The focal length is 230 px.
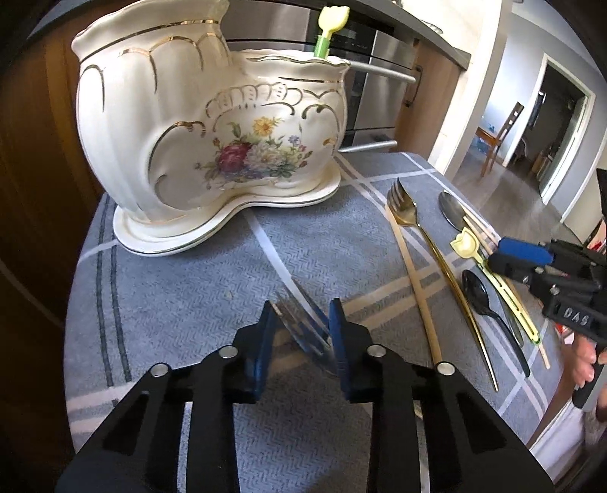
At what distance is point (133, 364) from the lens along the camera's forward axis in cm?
9.4

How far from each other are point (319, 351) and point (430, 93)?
910 mm

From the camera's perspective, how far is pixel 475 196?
1.343 meters

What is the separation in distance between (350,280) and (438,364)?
3.54 inches

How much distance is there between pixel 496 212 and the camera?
1.280 meters

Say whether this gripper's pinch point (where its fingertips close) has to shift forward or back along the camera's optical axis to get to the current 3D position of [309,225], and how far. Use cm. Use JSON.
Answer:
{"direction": "forward", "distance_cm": 4.8}

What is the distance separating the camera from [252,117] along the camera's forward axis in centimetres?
10.4

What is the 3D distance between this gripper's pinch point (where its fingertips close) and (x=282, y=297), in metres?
0.016

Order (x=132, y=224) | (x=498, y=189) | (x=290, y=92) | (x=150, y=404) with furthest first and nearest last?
1. (x=498, y=189)
2. (x=132, y=224)
3. (x=290, y=92)
4. (x=150, y=404)

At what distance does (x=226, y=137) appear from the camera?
103mm

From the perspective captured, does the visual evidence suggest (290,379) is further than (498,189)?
No

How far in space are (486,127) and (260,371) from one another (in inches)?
145.46

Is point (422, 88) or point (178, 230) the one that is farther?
point (422, 88)

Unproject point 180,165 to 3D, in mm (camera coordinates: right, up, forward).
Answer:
(-57, 40, 93)

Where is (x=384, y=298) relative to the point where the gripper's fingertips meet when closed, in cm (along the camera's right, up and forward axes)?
(5.4, 0.4, 1.5)

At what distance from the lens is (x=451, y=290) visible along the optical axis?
15.4cm

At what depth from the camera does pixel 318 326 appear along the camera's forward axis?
128 mm

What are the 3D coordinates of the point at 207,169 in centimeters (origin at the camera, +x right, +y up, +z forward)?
(-4.9, 4.2, 10.8)

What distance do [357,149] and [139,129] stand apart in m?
0.539

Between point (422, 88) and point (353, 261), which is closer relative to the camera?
point (353, 261)

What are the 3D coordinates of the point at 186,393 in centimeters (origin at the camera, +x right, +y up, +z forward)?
(-4.0, -4.8, 6.1)

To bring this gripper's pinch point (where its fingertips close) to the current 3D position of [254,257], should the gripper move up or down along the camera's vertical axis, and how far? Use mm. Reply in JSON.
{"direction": "up", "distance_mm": 30}

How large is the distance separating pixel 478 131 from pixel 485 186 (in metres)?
0.519

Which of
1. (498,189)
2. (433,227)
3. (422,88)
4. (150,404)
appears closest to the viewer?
(150,404)

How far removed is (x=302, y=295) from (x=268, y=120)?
0.103 m

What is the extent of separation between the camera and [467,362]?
0.117 m

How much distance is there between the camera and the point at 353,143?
579mm
